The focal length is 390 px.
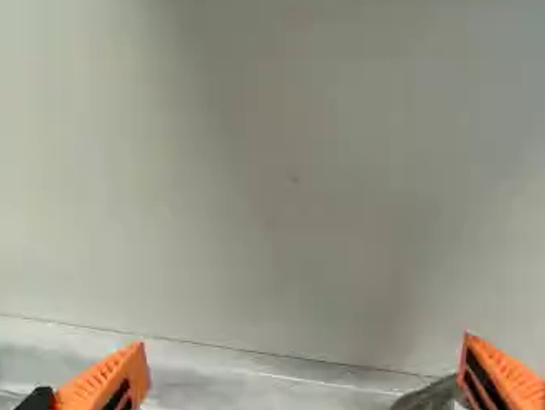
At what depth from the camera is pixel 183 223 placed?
1.078 feet

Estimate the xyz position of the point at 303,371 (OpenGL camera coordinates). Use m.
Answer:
(0.031, -0.167, -0.376)

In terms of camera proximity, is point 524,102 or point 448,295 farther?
point 448,295

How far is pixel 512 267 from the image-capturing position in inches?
10.84

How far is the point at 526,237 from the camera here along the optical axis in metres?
0.261

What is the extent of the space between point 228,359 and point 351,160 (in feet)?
0.821

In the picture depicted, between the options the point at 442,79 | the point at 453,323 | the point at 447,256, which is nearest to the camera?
the point at 442,79

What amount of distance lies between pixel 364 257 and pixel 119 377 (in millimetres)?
203

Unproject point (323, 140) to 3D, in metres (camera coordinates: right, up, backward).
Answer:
(0.033, 0.040, -0.262)

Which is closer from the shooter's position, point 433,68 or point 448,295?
point 433,68

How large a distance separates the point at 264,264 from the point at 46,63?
0.205 meters

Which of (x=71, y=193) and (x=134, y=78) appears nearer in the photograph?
(x=134, y=78)

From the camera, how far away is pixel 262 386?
15.12 inches

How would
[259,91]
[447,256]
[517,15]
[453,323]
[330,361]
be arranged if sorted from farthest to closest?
[330,361], [453,323], [447,256], [259,91], [517,15]

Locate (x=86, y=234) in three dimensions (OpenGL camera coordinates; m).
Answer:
(-0.165, -0.028, -0.362)

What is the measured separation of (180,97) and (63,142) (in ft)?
0.352

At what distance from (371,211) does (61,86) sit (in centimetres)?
22.8

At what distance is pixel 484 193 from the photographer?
0.253 meters

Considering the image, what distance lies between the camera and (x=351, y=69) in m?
0.237

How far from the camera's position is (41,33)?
273mm

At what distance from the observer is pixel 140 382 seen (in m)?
0.176

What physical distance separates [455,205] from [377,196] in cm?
5.2

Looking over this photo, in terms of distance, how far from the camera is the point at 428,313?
0.317 meters
